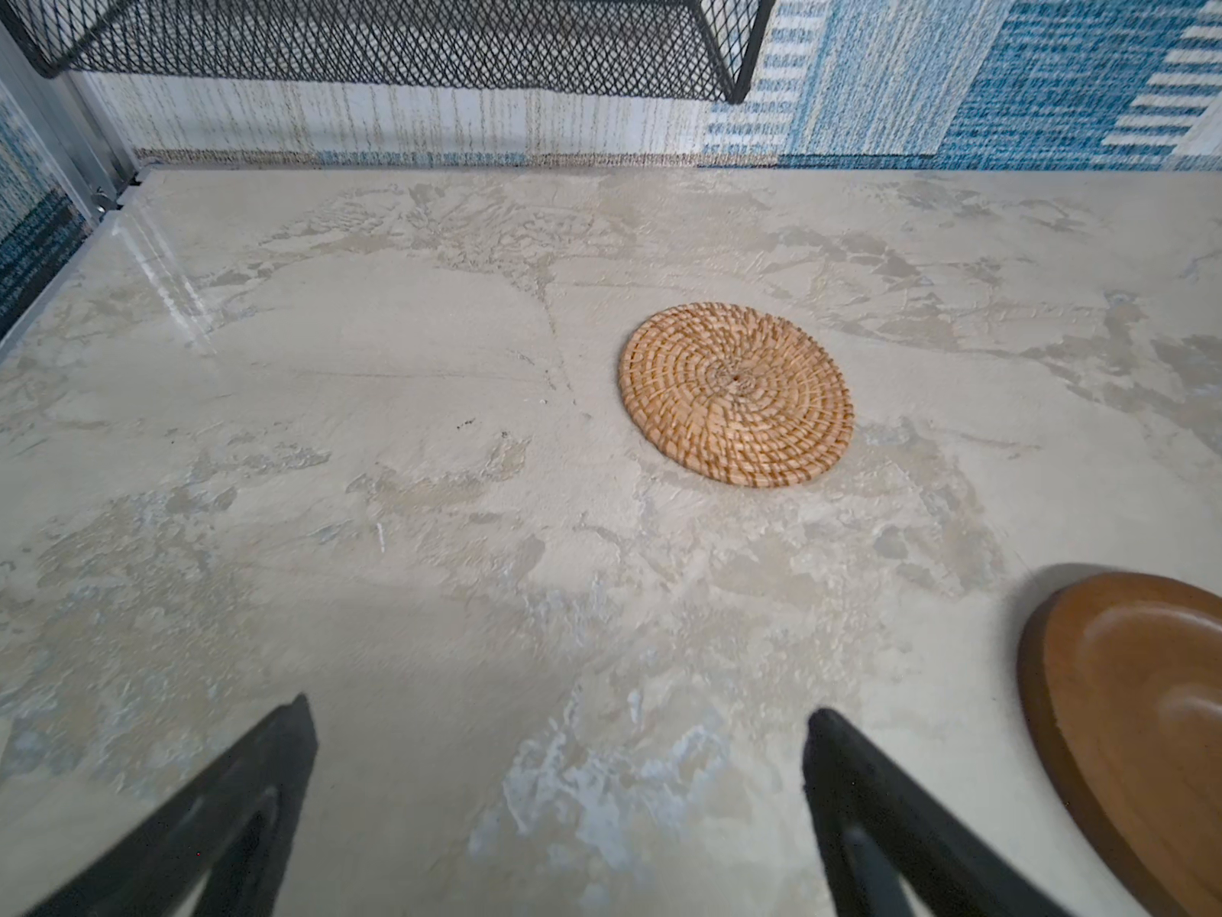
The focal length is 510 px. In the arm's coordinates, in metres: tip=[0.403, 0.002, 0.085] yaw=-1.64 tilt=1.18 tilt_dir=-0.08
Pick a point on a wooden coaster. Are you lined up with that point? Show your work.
Wooden coaster: at (735, 396)
Spot straight below the gripper: (554, 797)
Gap right in the image ≈ 0.082 m
Gap up in the image ≈ 0.147 m
Image right, in the arm's axes = (cos(yaw), sin(yaw)) = (cos(-1.64), sin(-1.64)) = (-0.069, -0.998)
Image up, in the arm's axes = (-sin(yaw), cos(yaw)) = (0.998, -0.069)
Move = gap right × image right + gap up × image up = 0.082 × (-0.069, -0.998) + 0.147 × (0.998, -0.069) = (0.141, -0.092) m
Target = tip + move = (0.403, 0.002) + (0.141, -0.092) = (0.544, -0.090) m
Length of the move = √(0.141² + (-0.092)²) = 0.168 m
Lined up (within 0.02 m)? 0.168 ≥ 0.02, so no
